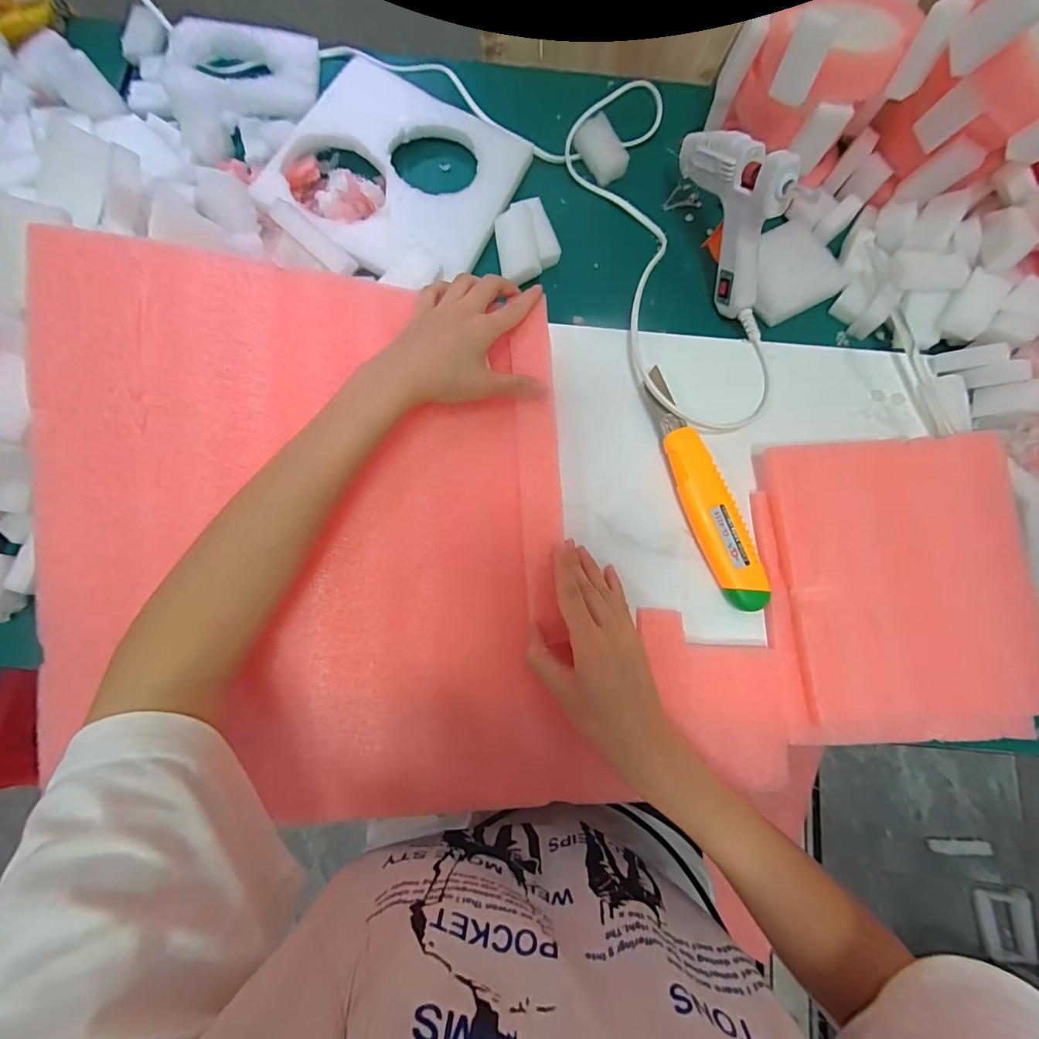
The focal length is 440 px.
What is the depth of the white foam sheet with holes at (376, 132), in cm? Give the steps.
Edges: (297, 124), (493, 234)
True size across the line of sight ≈ 19.1 cm
Apparent size = √((493 - 297)² + (234 - 124)²) = 225 px
Depth = focal length × true size / apparent size = 440 × 19.1 / 225 = 37.4 cm
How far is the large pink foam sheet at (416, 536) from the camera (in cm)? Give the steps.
Edges: (306, 271), (306, 821)
True size across the line of sight ≈ 36.6 cm
Apparent size = 821 - 271 = 550 px
Depth = focal length × true size / apparent size = 440 × 36.6 / 550 = 29.3 cm
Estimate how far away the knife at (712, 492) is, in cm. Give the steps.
Edges: (651, 397), (758, 611)
True size across the line of sight ≈ 18.1 cm
Apparent size = √((758 - 651)² + (611 - 397)²) = 239 px
Depth = focal length × true size / apparent size = 440 × 18.1 / 239 = 33.3 cm
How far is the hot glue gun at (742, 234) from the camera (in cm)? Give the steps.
Edges: (736, 131), (736, 319)
True size across the line of sight ≈ 14.3 cm
Apparent size = 319 - 131 = 188 px
Depth = focal length × true size / apparent size = 440 × 14.3 / 188 = 33.5 cm
